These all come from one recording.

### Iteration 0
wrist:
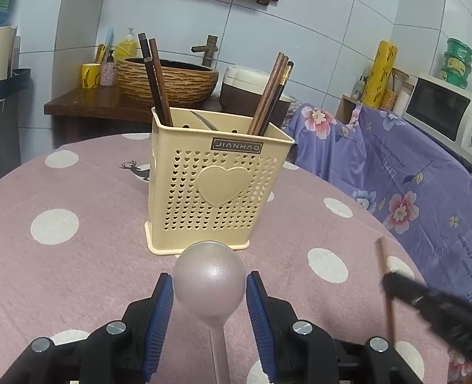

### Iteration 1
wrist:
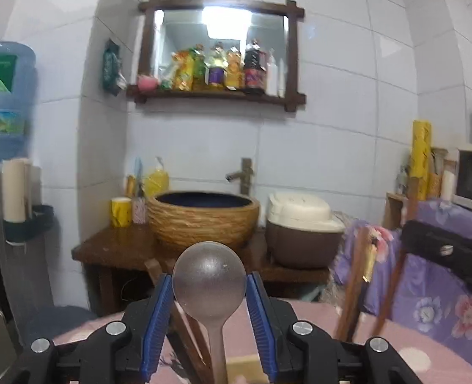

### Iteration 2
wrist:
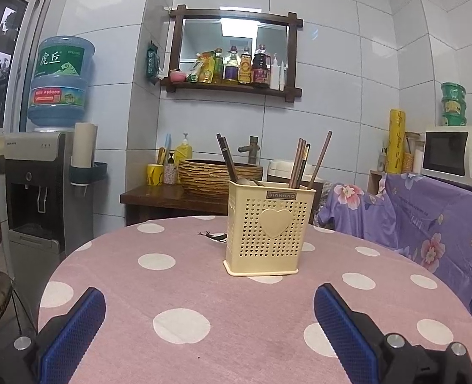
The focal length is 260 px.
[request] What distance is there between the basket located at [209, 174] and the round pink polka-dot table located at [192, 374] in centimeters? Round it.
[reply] around 85cm
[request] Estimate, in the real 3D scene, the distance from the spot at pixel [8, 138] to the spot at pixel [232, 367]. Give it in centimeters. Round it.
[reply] around 109cm
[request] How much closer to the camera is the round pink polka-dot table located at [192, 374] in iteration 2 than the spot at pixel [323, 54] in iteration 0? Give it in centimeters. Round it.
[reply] 94cm
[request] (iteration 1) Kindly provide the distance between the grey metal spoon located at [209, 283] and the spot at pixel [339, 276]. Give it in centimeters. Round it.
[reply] around 69cm
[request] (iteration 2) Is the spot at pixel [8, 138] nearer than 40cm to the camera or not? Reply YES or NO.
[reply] NO
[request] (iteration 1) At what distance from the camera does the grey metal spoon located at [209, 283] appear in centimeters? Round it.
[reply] around 11cm
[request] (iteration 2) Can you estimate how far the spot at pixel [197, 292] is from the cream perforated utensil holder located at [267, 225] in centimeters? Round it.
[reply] around 15cm
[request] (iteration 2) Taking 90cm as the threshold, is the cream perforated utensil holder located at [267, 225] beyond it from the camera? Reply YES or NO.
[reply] NO
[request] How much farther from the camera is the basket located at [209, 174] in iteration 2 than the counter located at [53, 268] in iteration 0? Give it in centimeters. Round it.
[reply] 80cm
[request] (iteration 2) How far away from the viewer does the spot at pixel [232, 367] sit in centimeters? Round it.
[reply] around 21cm
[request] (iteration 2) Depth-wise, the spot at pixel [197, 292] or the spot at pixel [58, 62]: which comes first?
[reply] the spot at pixel [197, 292]
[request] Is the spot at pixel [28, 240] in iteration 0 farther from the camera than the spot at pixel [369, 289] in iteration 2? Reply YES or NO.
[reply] NO
